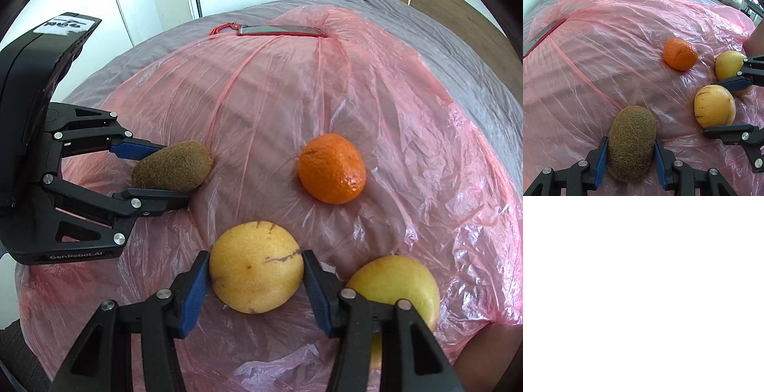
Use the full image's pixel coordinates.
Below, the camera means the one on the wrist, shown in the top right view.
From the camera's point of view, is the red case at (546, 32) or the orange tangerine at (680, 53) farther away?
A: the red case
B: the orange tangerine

A

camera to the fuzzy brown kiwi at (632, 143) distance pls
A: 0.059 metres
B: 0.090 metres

B

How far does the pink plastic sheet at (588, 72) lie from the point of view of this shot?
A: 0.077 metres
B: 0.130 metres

B

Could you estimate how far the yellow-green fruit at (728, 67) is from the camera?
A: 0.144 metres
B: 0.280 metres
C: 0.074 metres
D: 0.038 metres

A

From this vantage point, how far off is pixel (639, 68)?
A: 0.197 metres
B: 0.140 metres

B

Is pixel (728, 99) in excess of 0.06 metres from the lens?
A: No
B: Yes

B

